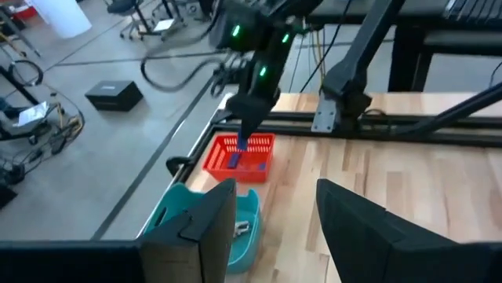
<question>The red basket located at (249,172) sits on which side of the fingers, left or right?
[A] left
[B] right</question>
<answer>A</answer>
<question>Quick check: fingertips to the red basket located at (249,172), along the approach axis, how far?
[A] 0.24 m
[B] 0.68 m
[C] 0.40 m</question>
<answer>C</answer>
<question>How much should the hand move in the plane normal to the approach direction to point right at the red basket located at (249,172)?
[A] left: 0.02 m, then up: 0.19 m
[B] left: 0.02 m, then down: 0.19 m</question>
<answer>B</answer>
